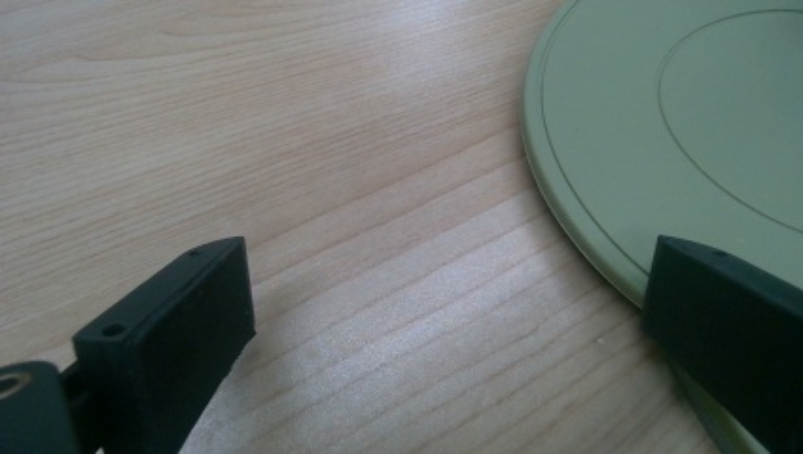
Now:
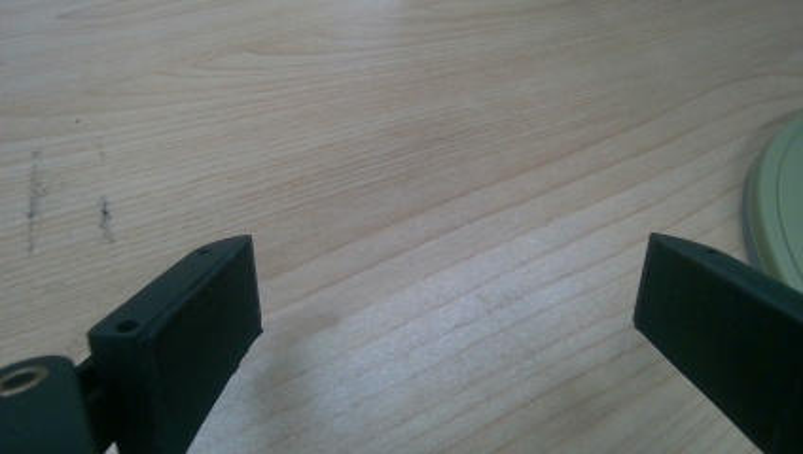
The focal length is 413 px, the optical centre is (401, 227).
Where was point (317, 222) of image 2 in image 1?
[127, 269]
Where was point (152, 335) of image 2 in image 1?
on the gripper
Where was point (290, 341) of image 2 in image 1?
hidden
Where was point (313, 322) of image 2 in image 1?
hidden
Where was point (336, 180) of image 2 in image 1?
[157, 214]
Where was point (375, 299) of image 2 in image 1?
hidden
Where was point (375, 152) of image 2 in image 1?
[210, 174]
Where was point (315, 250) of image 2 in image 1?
hidden
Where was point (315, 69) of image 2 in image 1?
[153, 74]
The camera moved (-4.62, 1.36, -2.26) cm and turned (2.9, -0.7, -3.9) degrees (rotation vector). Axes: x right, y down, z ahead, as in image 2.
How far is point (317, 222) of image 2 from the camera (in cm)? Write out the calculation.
Match in image 1: (127, 269)
Lens distortion: small
Corrected for the turn = (127, 269) rotated by (-2.9, 0.7, 3.9) degrees = (130, 271)
Disparity in x = 130 − 317 = -187 px
Pixels from centre = 130 − 401 = -271 px
Depth = (focal length × move right − pixels from centre × move ahead) ÷ disparity = (413 × (-4.62) − (-271) × (-2.26)) ÷ (-187) = (-1908.06 − 612.46) ÷ (-187) = -2520.52 ÷ (-187) = 13.5 cm
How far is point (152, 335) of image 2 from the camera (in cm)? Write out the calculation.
Match in image 1: it moves with the camera, so can't triangulate
Estimated depth ≈ 5.8 cm
